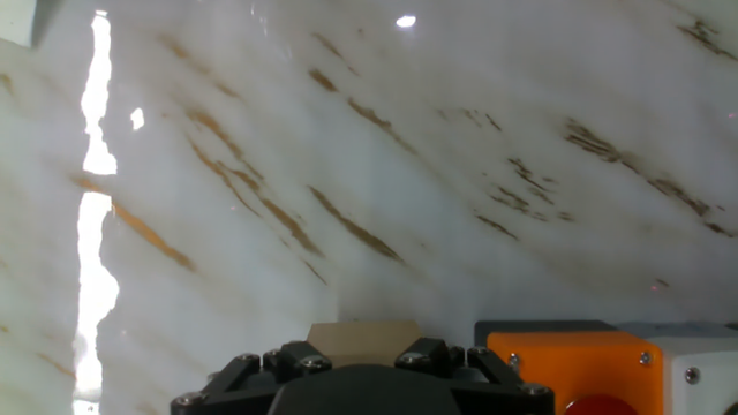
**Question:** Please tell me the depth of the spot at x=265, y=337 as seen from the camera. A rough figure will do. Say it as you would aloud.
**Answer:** thirty-one centimetres

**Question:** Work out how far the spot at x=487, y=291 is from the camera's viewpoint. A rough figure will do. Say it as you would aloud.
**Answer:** thirty-one centimetres

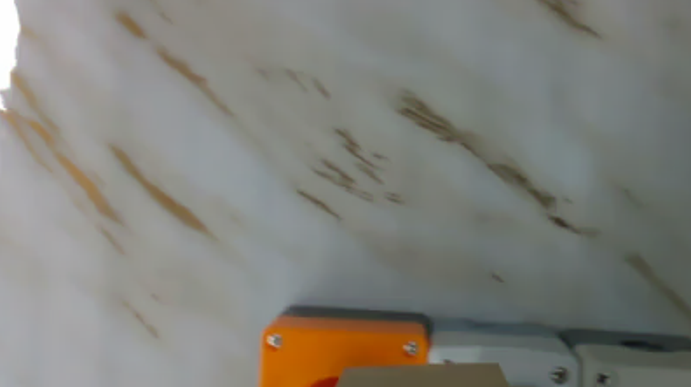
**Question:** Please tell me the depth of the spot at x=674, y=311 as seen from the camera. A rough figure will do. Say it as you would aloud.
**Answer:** forty-two centimetres

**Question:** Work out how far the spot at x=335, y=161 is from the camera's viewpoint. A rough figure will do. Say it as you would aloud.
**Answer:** forty-three centimetres

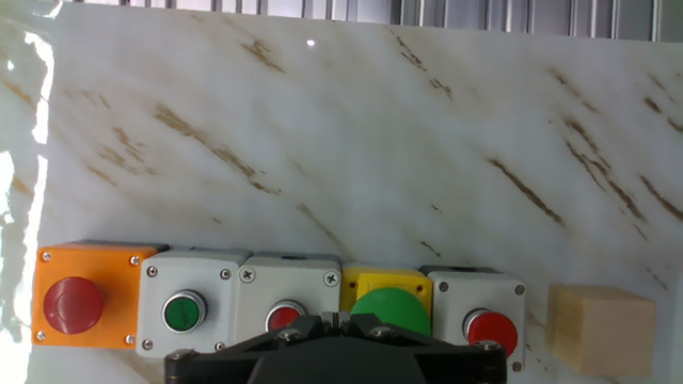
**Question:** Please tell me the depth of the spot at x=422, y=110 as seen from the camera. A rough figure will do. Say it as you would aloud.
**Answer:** forty-three centimetres

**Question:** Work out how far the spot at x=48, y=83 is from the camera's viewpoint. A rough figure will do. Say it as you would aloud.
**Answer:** forty-two centimetres

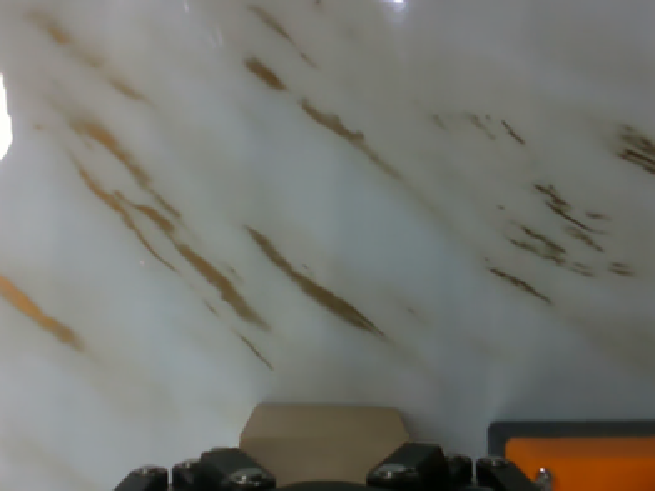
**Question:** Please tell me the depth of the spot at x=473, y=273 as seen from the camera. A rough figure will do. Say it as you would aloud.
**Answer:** thirty-one centimetres

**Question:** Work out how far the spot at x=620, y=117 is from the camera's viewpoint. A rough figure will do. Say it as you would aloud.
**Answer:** thirty-one centimetres

